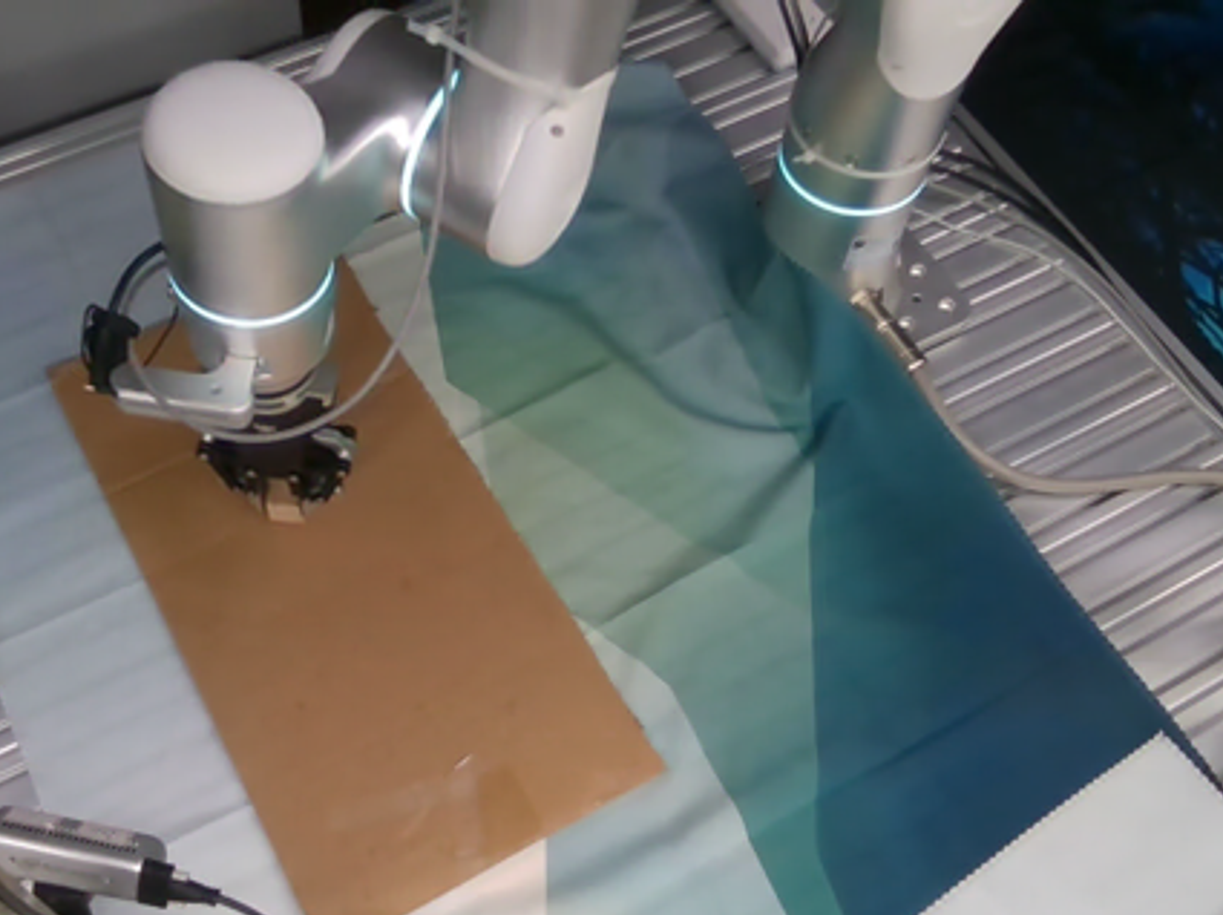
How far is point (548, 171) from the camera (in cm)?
74.8
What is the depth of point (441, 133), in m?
0.76
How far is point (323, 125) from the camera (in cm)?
70.7
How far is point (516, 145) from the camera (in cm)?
74.2
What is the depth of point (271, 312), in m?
0.79
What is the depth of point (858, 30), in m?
0.95
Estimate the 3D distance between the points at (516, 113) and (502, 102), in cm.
1.0
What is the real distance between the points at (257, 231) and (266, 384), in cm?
15.2
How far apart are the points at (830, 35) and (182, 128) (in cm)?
54.0
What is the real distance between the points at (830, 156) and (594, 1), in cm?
40.8
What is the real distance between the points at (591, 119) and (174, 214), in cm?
23.9
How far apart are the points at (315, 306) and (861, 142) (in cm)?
46.8
